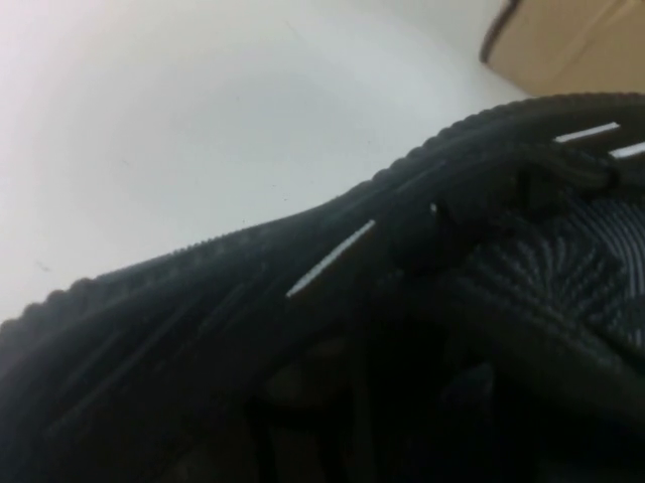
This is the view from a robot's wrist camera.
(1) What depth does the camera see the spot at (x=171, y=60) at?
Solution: 37.6 cm.
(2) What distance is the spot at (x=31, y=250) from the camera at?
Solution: 37.2 cm.
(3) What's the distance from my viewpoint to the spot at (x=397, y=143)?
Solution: 35.6 cm.
